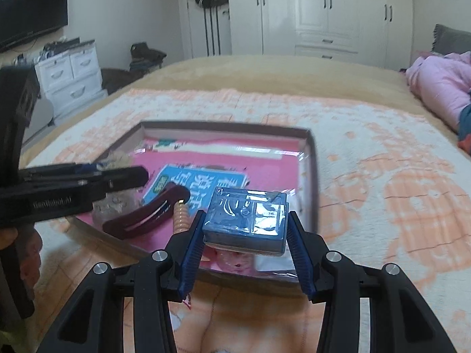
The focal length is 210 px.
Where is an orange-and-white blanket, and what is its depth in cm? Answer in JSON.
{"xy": [400, 180], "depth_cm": 23.9}
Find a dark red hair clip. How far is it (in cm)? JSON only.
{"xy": [147, 210], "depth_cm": 19.3}
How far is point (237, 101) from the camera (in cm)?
48.3
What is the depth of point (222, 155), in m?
0.310
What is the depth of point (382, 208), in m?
0.204
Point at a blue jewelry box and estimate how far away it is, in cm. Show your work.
Pixel: (247, 218)
Endpoints: (205, 217), (287, 225)
Size in the image = sqrt((287 - 205)^2 + (225 - 217)^2) = 82 px
Physical size: about 4.2 cm
Depth = focal length * physical size / size in the image = 210 * 4.2 / 82 = 10.8 cm
